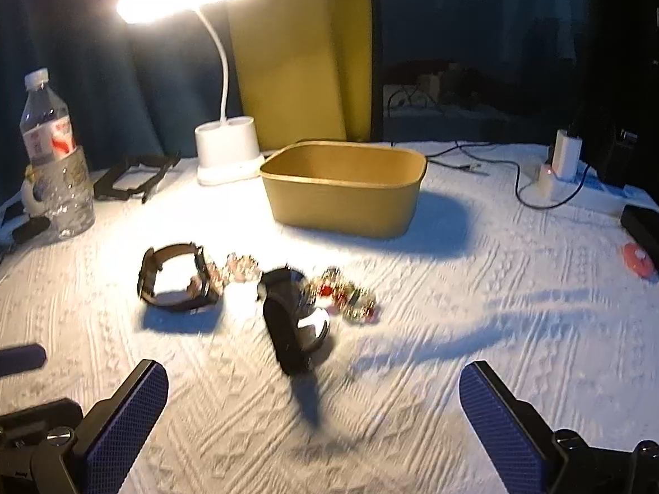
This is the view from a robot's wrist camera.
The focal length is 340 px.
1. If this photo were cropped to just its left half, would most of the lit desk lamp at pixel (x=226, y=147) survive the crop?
yes
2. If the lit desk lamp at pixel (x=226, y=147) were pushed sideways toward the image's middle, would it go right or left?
right
